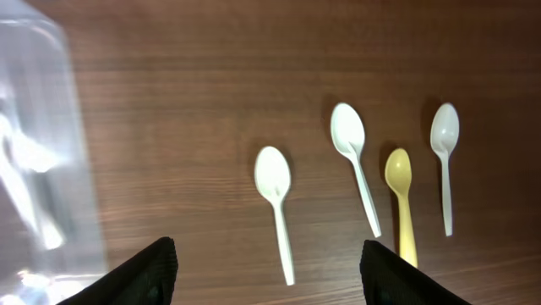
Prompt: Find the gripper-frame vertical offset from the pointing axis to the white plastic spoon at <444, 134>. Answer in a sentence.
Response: In the tool frame, the vertical correction needed to align with the white plastic spoon at <444, 134> is 4.3 cm down.

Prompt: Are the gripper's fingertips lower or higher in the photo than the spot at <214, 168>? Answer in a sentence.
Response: The gripper's fingertips are lower in the photo.

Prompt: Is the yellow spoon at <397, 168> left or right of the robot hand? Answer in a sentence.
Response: To grasp the yellow spoon at <397, 168>, the jaws have to slide right.

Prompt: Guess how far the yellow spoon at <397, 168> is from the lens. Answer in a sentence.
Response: The yellow spoon at <397, 168> has a depth from the camera of 31.6 cm.

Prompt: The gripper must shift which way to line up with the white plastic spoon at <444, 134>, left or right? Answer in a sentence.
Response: To center on the white plastic spoon at <444, 134>, the arm must translate right.

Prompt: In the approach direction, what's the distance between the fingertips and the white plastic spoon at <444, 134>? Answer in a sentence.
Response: Depth-wise, along the approach, the white plastic spoon at <444, 134> lies in front of the fingers by 23.0 cm.

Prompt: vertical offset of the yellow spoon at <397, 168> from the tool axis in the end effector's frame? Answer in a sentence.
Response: In gripper coordinates, the vertical correction needed to align with the yellow spoon at <397, 168> is 7.7 cm down.

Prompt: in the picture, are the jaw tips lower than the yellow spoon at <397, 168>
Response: Yes.

